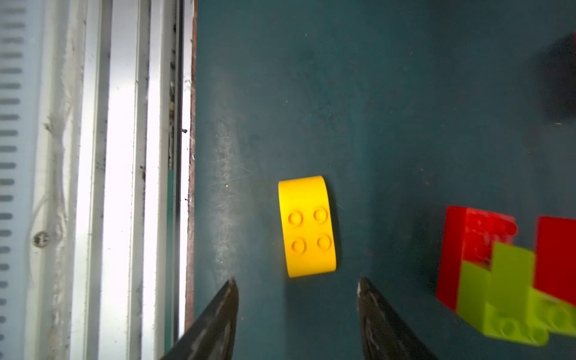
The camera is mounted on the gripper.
Determine how far the end effector tips are from the metal rail at column 124, row 187. Round it.

~6 inches.

Lateral offset direction of the yellow round-topped brick at column 307, row 226 relative to the TCP: left or right?

Right.

How far does the camera sit from the yellow round-topped brick at column 307, row 226? Round it.

~5 inches.

